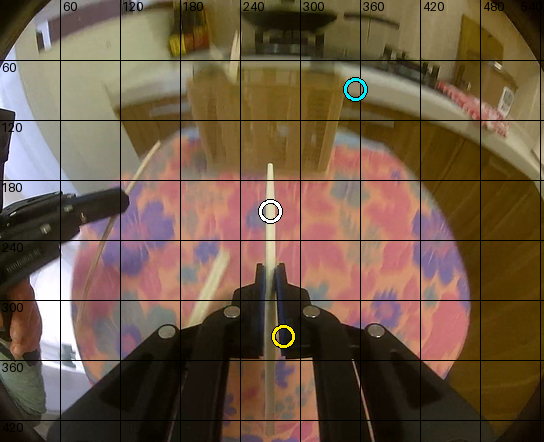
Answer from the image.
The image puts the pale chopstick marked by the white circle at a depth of 15.0 cm.
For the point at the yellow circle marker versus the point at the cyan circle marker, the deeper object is the point at the cyan circle marker.
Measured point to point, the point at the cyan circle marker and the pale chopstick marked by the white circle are 35.5 cm apart.
